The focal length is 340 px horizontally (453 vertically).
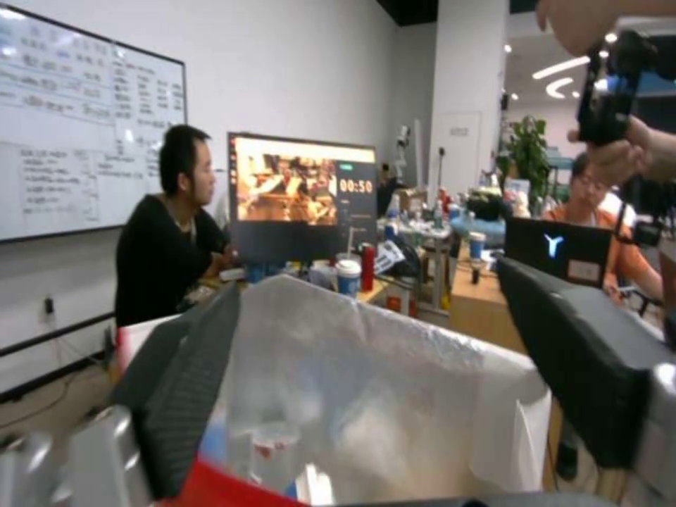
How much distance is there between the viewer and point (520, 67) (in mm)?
5438

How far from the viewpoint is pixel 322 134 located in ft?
15.27

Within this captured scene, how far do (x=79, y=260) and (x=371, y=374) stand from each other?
101.59 inches

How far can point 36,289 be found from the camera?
2076 millimetres

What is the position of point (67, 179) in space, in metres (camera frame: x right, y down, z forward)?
(-1.596, -0.357, 2.007)

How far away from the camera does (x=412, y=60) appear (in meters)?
6.20

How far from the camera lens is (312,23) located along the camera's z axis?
424.6 centimetres

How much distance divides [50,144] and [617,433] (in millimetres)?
2554

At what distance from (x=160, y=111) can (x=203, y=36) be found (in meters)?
0.72

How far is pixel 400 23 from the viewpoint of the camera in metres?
6.30

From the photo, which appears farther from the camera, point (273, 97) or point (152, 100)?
point (273, 97)

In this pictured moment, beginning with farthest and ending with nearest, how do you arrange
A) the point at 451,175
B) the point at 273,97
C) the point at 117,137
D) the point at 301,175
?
the point at 451,175, the point at 273,97, the point at 117,137, the point at 301,175

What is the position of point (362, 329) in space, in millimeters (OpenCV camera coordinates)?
(28, 59, 381)

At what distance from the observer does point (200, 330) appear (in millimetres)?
97

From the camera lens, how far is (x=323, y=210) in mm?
1369

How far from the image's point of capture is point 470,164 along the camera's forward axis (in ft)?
17.65

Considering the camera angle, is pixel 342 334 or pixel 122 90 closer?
pixel 342 334

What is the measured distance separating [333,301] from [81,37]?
8.065ft

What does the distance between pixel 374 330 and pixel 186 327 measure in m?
0.29

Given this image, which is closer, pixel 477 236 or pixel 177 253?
pixel 177 253

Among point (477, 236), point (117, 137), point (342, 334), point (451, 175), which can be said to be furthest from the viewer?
point (451, 175)

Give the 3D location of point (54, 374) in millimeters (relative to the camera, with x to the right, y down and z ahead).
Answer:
(-1834, 558, 2207)

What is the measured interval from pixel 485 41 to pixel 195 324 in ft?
19.94
